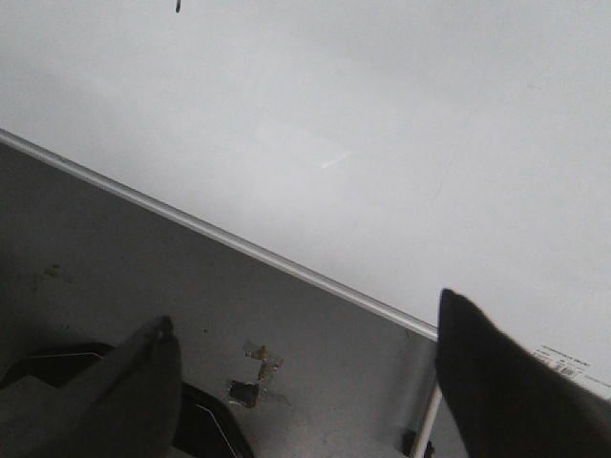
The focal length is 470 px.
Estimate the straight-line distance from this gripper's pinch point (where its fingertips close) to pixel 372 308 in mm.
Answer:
368

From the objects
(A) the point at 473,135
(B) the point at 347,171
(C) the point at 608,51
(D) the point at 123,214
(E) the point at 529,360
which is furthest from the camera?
(D) the point at 123,214

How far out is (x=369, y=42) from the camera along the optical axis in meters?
0.326

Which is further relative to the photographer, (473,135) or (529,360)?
(473,135)

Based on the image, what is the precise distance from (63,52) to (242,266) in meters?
0.806

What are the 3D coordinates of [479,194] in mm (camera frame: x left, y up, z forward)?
(-138, 19, 367)

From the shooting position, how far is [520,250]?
384 mm

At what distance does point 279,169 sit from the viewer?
0.419 metres

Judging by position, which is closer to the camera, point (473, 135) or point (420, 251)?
point (473, 135)

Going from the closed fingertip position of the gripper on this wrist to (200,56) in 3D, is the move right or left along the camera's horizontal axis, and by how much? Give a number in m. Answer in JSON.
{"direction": "left", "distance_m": 0.085}

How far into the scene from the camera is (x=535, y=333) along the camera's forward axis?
43.1 cm

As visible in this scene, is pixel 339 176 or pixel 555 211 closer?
pixel 555 211

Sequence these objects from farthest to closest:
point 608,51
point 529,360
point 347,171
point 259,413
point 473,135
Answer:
1. point 259,413
2. point 347,171
3. point 473,135
4. point 608,51
5. point 529,360

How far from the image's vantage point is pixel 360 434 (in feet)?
3.560

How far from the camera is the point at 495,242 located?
38.8 cm

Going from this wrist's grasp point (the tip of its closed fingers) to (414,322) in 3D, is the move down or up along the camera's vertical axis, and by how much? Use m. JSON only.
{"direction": "down", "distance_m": 0.073}

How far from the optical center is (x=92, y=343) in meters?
1.089

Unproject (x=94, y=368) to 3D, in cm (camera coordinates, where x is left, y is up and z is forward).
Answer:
(3.8, -2.8, 8.7)

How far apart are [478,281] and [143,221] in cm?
95.0

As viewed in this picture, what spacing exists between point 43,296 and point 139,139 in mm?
859

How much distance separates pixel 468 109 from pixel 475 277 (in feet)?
0.519

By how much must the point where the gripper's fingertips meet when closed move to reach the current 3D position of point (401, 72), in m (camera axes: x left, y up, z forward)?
(-0.066, 0.134, 0.214)

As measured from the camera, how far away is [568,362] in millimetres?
438

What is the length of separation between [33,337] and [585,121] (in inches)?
46.18

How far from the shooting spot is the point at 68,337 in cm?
110.1

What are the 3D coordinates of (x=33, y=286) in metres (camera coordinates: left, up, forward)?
(0.641, -0.164, 1.131)

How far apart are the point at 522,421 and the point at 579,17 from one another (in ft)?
0.918
